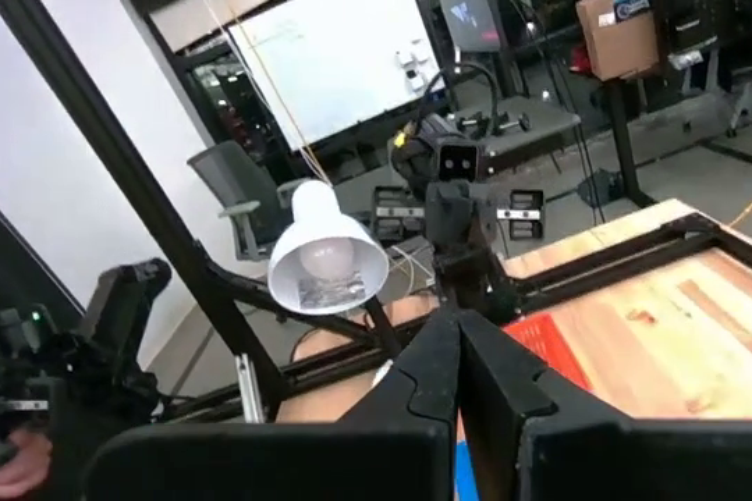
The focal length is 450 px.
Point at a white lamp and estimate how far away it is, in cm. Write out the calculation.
Location: (327, 269)
Edge pixels: (272, 294), (357, 223)
Span in the image = √((357 - 272)² + (294 - 223)²) = 111 px
True span ≈ 12.1 cm
Depth = focal length × true span / span in the image = 450 × 12.1 / 111 = 49.1 cm
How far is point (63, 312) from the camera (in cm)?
213.6
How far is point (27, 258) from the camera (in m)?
2.049
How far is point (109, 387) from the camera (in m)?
0.707
